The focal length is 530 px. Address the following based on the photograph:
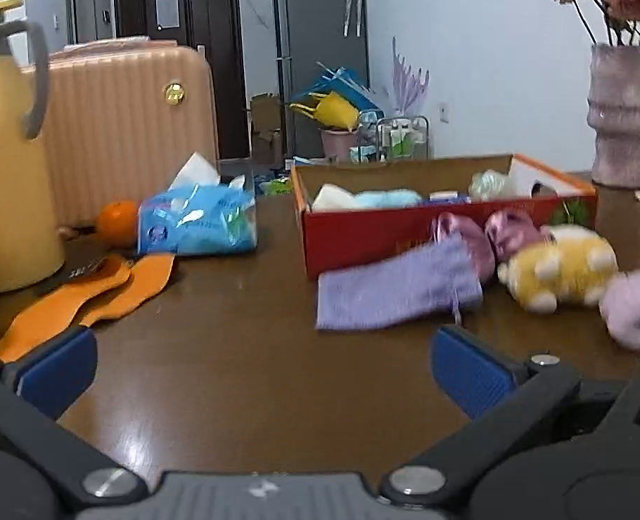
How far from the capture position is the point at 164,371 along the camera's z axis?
0.368 meters

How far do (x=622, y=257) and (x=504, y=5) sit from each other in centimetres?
124.6

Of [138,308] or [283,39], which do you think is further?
[283,39]

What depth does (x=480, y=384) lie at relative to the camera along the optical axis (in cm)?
11.8

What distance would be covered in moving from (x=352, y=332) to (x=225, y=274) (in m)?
0.172

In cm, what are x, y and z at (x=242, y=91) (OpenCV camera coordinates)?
(-71.1, -158.0, 471.8)

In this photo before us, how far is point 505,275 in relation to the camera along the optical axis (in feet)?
1.471

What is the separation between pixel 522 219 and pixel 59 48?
10.896 feet

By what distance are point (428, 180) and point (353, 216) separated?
0.263 meters

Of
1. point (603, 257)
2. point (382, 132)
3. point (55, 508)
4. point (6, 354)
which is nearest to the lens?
point (55, 508)

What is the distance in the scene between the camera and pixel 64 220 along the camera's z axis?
0.648 m

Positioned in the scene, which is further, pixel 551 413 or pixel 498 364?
pixel 498 364

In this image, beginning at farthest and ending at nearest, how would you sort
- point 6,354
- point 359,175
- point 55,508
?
1. point 359,175
2. point 6,354
3. point 55,508

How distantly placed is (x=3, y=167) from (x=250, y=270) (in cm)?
28.0

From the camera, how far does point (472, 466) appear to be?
0.068 meters

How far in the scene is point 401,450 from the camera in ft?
0.953

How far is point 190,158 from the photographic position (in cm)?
65.6

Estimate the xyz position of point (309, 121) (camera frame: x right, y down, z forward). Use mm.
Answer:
(-62, -851, 3178)

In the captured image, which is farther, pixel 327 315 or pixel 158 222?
pixel 158 222

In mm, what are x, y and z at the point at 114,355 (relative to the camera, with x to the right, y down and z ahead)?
(-158, 78, 387)

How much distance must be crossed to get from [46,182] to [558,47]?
4.201 feet

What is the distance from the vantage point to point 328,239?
0.502 meters

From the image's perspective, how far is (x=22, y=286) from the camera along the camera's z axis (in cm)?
49.8
